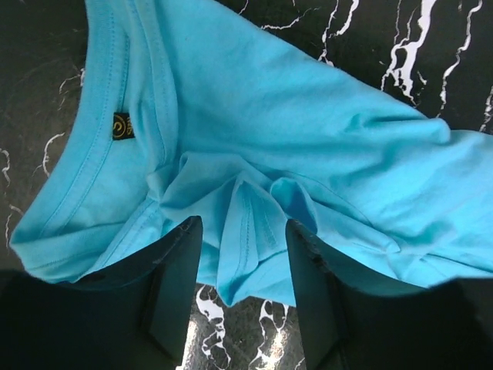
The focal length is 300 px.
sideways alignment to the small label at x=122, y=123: 2.8in to the left
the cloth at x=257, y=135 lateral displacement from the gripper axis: 0.3in to the right
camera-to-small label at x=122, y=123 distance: 6.8in
